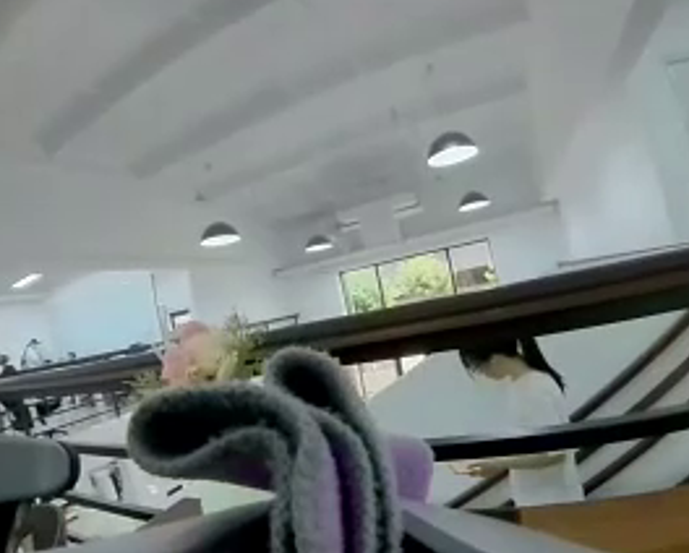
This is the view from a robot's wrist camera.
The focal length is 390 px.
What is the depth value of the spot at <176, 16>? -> about 322.8 cm
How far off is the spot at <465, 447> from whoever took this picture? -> about 61.2 cm
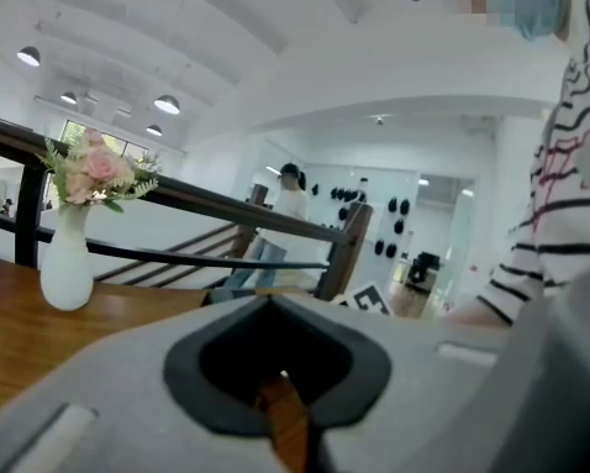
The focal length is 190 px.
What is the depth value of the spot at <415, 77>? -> about 113.7 cm
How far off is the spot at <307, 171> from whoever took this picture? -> about 469.2 cm
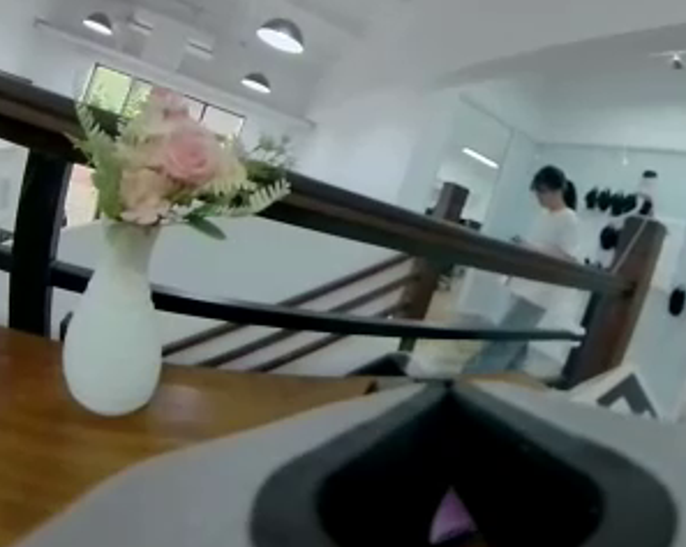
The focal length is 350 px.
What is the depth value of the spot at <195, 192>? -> about 29.7 cm
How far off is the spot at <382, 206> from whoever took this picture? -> about 64.3 cm
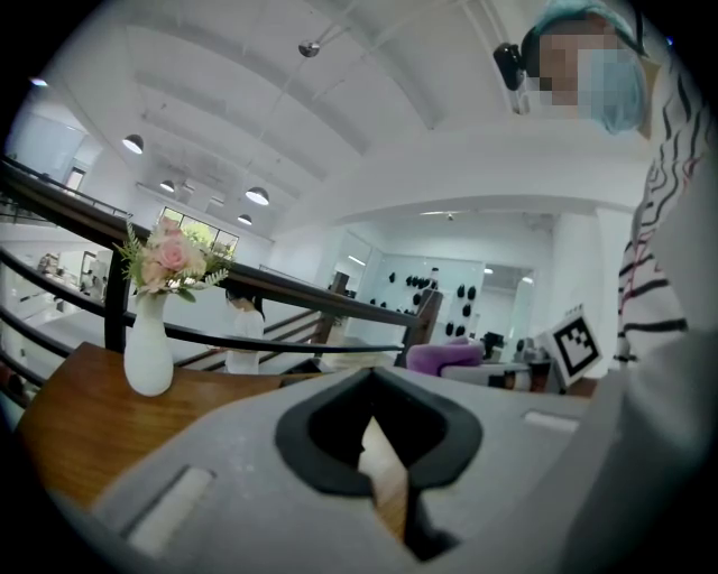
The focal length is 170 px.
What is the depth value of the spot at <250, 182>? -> about 396.4 cm
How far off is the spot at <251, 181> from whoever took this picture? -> about 394.5 cm
